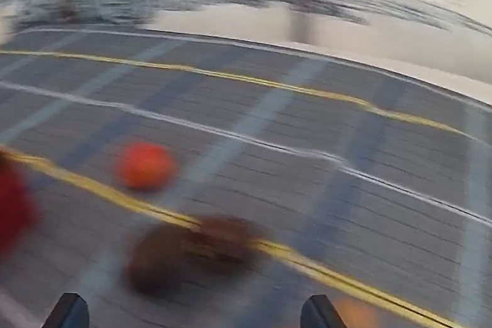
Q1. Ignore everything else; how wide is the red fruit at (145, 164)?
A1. About 4.0 centimeters.

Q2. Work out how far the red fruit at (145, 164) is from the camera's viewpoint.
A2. About 26.4 centimeters.

